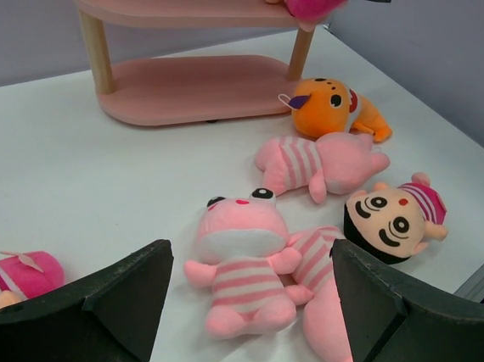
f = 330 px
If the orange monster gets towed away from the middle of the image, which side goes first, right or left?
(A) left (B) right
B
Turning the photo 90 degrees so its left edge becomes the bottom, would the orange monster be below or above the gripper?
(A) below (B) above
B
